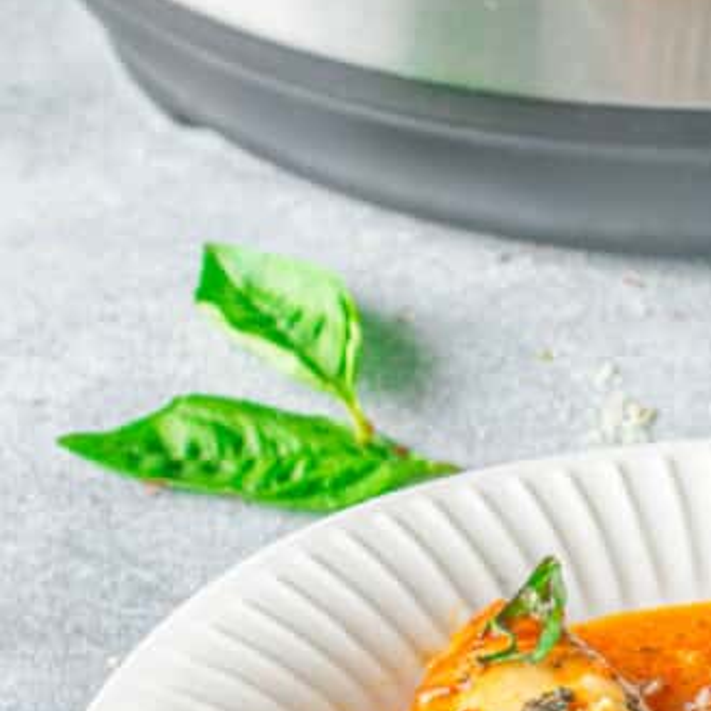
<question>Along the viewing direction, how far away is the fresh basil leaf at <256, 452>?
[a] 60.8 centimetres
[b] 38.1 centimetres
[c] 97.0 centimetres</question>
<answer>c</answer>
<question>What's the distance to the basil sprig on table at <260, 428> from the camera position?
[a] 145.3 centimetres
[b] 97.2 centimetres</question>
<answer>b</answer>
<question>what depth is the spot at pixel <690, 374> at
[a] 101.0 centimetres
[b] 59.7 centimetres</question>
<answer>a</answer>
